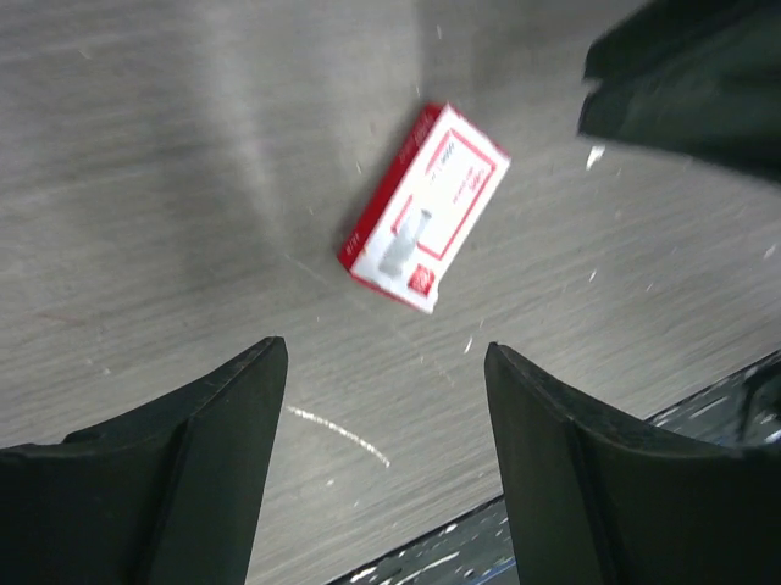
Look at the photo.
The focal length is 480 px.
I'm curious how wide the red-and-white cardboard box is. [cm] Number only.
3.9
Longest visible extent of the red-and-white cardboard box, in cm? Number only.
6.9
